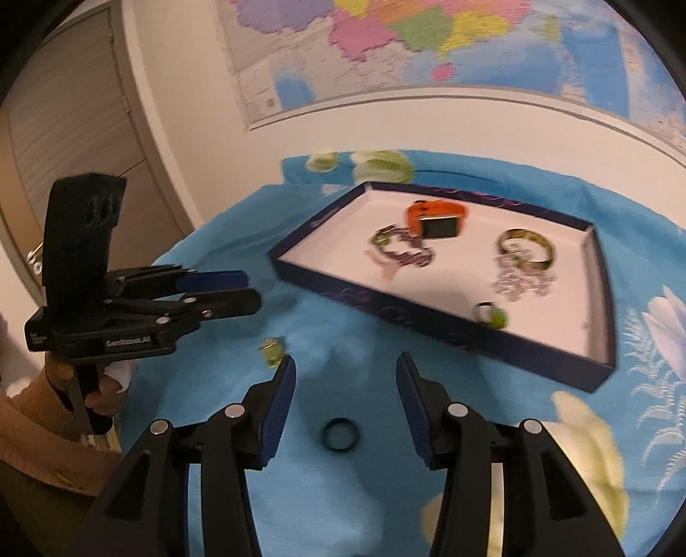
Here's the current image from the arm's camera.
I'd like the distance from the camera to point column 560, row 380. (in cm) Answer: 11.8 cm
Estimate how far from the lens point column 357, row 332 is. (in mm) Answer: 193 mm
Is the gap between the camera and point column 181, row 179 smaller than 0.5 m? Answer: no
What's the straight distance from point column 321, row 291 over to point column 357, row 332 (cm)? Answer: 5.2 cm
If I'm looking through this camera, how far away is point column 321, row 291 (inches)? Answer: 8.8 in
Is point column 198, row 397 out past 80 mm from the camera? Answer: yes
